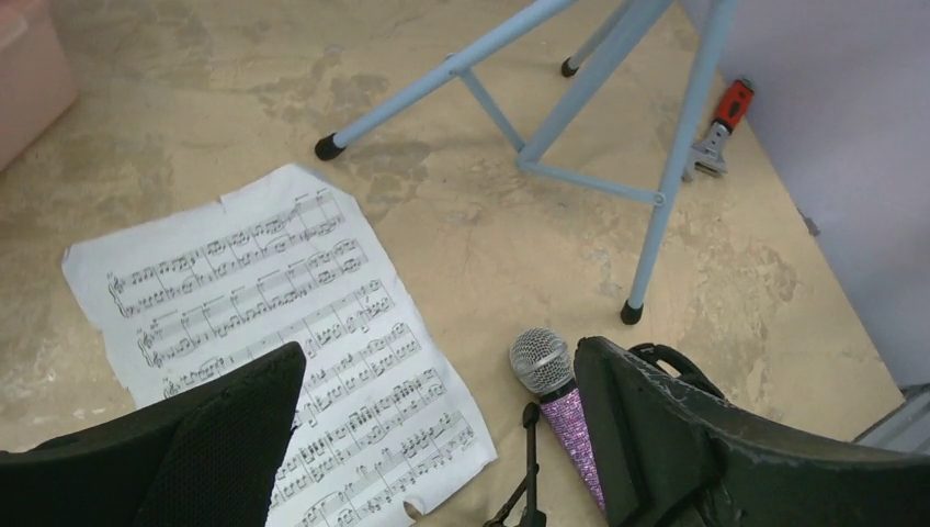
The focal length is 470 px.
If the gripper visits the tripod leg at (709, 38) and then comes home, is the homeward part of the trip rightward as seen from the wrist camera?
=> no
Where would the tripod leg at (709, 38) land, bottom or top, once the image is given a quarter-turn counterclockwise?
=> top
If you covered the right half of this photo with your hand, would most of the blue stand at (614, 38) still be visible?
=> no
